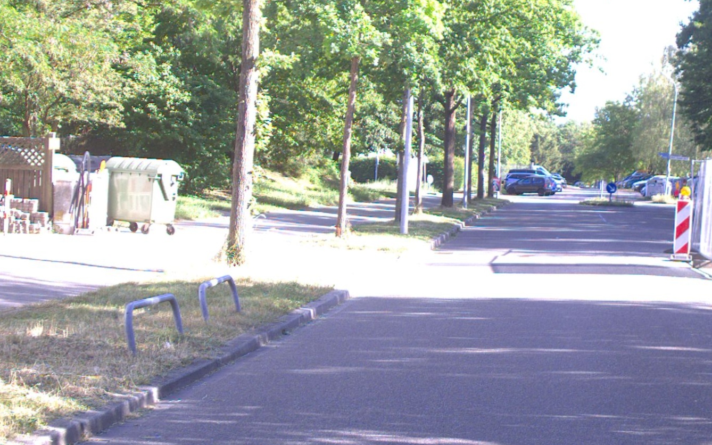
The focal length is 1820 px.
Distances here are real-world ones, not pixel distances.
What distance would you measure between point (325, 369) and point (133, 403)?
331 cm

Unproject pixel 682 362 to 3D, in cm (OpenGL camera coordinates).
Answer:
(271, -115, -1523)

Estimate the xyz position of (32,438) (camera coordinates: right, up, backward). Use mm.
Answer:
(-1734, -1148, -9756)

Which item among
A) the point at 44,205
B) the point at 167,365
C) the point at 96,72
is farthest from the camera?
the point at 96,72

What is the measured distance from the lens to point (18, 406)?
10692 mm

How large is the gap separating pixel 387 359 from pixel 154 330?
80.0 inches

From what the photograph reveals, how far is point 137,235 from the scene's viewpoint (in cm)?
3298

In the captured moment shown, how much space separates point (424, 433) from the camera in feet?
35.9

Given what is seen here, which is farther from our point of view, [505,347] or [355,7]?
[355,7]

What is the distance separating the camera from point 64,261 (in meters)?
24.8

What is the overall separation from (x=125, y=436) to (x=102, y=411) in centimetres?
32

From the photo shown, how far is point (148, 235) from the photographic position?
3327 centimetres

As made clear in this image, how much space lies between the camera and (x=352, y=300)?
2212cm

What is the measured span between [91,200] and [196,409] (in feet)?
71.2

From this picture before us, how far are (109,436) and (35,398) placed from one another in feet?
1.67

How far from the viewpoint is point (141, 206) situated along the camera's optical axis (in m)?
35.2

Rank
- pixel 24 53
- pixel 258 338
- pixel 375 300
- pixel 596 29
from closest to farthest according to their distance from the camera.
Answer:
pixel 258 338 < pixel 375 300 < pixel 24 53 < pixel 596 29

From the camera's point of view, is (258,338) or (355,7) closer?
(258,338)

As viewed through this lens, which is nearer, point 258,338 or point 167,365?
point 167,365

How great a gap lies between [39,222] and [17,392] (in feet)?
71.4

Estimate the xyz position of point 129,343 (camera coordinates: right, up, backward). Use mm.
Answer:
(-1791, -945, -14409)

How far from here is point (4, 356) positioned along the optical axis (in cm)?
1315

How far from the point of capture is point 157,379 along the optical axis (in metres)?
12.5
